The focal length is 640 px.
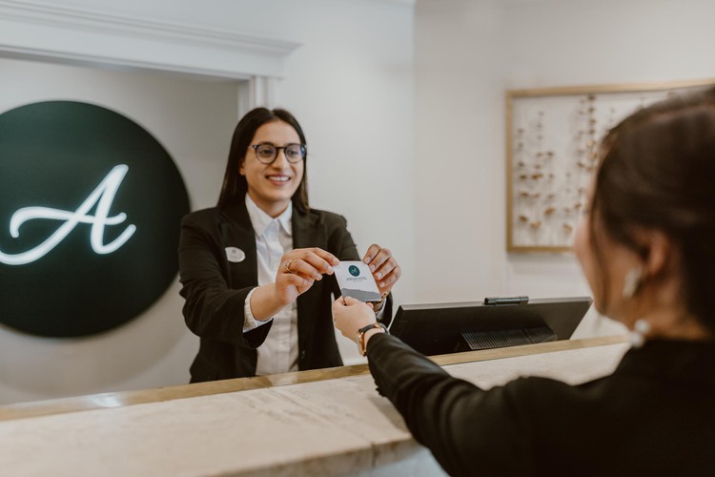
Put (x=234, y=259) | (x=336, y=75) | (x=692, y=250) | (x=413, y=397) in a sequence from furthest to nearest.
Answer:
(x=336, y=75) → (x=234, y=259) → (x=413, y=397) → (x=692, y=250)

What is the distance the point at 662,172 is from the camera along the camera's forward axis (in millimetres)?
691

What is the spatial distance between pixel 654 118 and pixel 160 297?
12.3 ft

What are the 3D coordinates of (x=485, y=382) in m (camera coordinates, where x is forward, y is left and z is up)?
(1.24, -0.25, -0.28)

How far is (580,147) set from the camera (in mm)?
3693

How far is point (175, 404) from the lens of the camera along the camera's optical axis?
1.10 metres

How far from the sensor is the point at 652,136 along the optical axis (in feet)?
2.33

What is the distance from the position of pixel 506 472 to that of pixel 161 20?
2755mm

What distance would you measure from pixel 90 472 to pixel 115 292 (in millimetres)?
3344

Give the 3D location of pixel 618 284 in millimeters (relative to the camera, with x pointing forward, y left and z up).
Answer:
(758, -310, -55)

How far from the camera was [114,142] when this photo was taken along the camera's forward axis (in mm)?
3900

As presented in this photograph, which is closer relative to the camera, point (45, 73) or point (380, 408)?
point (380, 408)

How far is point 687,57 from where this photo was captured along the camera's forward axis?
11.7ft

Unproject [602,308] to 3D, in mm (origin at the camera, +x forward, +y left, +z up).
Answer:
(808, -309, -89)

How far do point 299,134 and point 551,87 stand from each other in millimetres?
2046

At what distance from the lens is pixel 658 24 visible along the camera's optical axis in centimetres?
359

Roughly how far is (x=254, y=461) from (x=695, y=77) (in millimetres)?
3613

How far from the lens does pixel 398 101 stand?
373 centimetres

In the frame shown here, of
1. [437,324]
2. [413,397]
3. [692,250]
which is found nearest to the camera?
[692,250]

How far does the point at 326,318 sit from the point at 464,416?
1.36 m

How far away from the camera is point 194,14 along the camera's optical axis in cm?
307

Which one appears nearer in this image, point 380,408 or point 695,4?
point 380,408

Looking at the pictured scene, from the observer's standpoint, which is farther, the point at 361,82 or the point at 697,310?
the point at 361,82
